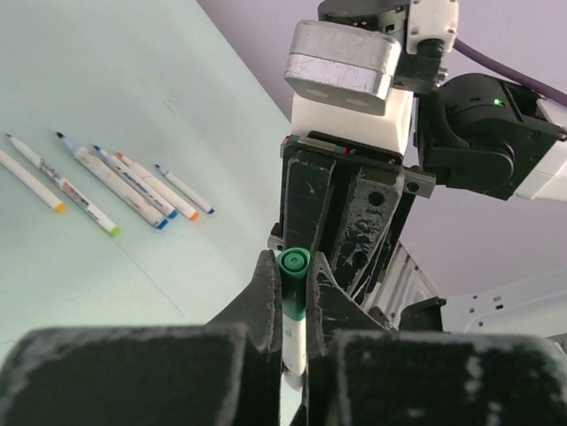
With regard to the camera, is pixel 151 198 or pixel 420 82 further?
pixel 151 198

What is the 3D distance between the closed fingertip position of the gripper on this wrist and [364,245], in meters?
0.05

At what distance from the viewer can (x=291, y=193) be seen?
186mm

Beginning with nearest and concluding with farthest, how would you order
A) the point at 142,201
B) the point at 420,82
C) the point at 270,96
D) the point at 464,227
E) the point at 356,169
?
the point at 420,82 → the point at 356,169 → the point at 142,201 → the point at 464,227 → the point at 270,96

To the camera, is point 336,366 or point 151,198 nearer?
point 336,366

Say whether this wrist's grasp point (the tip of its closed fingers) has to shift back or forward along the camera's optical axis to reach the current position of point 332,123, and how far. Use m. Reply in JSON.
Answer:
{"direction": "forward", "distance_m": 0.032}

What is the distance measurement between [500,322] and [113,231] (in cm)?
40.4

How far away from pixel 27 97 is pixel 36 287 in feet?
0.66

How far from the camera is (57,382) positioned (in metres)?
0.03

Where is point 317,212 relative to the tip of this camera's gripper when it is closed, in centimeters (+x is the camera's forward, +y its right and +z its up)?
(3.7, 1.2, 1.8)

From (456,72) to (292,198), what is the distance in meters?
0.55

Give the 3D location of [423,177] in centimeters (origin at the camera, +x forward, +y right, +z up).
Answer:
(18.3, 6.8, 1.7)

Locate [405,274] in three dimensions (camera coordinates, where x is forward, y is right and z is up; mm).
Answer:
(737, 240, -121)

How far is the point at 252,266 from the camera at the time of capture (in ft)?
1.60

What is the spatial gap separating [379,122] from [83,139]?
1.159 ft

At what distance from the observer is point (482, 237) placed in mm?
705

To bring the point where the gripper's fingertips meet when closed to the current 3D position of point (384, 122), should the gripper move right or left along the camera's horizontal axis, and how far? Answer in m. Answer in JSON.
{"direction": "right", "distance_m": 0.041}

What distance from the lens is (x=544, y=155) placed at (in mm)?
232

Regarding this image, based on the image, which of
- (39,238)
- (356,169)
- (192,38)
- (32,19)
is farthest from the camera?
(192,38)

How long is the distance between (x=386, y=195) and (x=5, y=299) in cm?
30.1

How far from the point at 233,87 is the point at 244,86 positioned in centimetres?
3.2

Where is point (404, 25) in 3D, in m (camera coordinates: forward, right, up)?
(0.142, 0.046, 0.071)

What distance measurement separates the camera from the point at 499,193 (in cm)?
25.1

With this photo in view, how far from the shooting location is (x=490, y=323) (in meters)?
0.39

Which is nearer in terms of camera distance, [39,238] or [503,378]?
[503,378]

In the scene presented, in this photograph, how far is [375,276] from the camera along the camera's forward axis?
0.743ft

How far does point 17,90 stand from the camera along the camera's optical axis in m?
0.39
